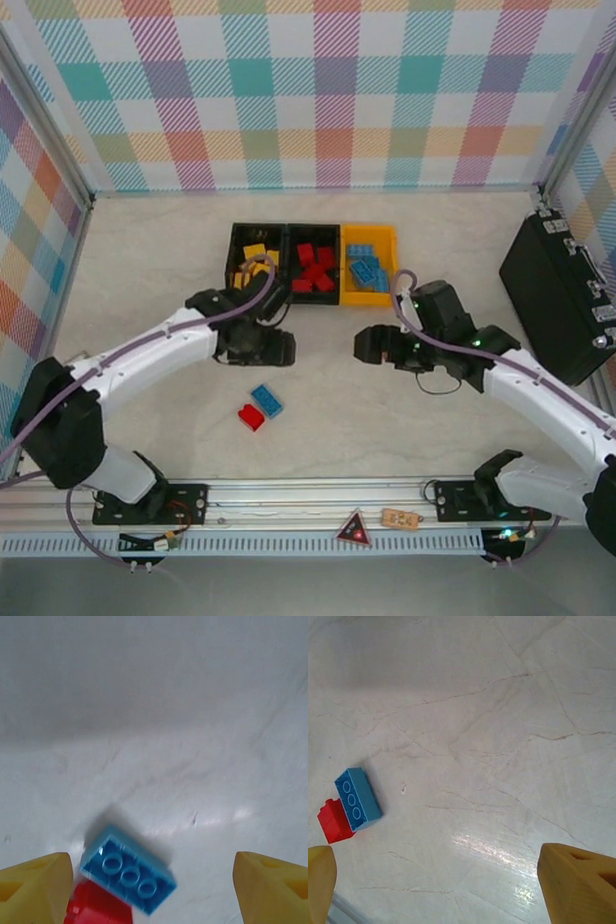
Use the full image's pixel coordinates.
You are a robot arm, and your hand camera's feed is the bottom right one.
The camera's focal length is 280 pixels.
(1) Need the left-right offset of the blue lego seen at 357,797 wrt the fingertips. Give it in millimetres. Tell me briefly.
Solution: 83 millimetres to the left or so.
(2) How far the fingers are from the red lego seen at 334,821 (millimetres)? Tell me briefly.
Solution: 245 millimetres, roughly.
